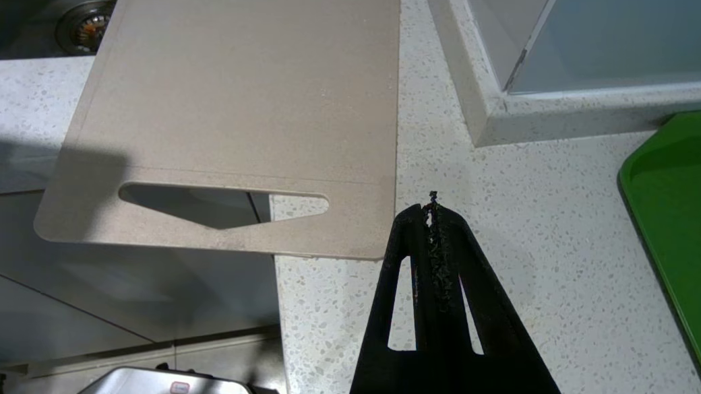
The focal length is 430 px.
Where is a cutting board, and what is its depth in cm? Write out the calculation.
Location: (240, 96)
Edges: (74, 114), (396, 125)
Apparent span = sqrt((396 - 74)^2 + (125 - 114)^2) = 322 px
Physical span: about 25.0 cm
Distance from the camera = focal length * physical span / apparent span = 430 * 25.0 / 322 = 33.4 cm
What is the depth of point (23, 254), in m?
0.464
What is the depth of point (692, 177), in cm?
36.3
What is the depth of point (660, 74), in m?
0.337
